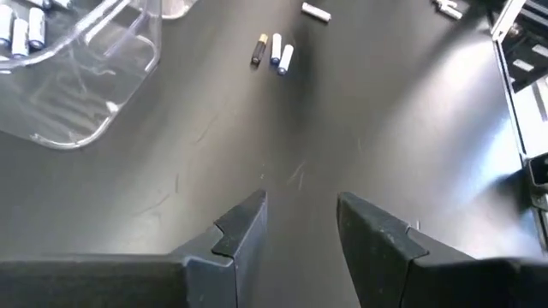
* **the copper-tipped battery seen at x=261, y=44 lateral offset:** left: 0.029 m
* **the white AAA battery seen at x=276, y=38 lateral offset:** left: 0.011 m
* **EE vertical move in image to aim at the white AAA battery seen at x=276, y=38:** up
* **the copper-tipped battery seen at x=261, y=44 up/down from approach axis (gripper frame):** up: 0.069 m
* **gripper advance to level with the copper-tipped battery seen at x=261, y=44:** 0.252 m
